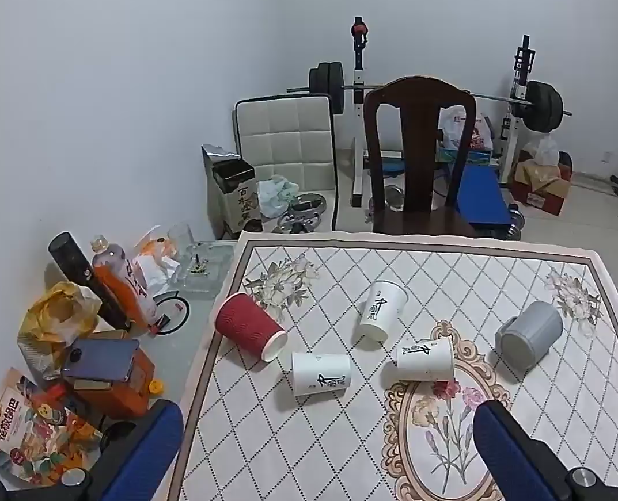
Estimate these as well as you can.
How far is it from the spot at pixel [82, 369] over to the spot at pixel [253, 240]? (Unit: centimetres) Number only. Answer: 48.9
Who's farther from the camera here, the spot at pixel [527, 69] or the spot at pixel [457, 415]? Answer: spot at pixel [527, 69]
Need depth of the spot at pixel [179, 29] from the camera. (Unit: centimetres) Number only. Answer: 90.5
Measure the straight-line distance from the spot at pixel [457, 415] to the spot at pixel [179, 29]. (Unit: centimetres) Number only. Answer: 123.4
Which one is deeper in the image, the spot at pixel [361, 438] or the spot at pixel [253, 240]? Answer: spot at pixel [253, 240]
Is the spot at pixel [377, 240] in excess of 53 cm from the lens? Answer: yep
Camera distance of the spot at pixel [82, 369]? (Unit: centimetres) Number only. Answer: 46.7
